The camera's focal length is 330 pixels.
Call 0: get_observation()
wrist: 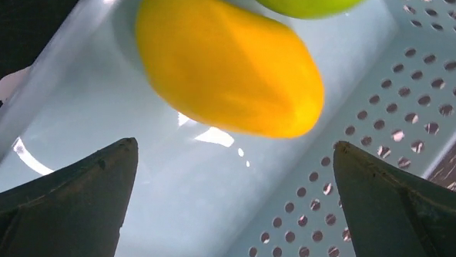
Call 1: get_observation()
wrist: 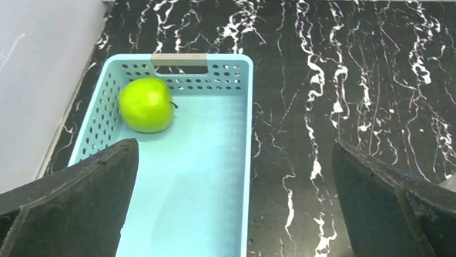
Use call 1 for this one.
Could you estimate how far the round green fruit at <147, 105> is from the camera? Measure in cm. 45 centimetres, roughly.
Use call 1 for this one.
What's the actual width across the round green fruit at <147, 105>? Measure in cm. It's about 7 centimetres across.
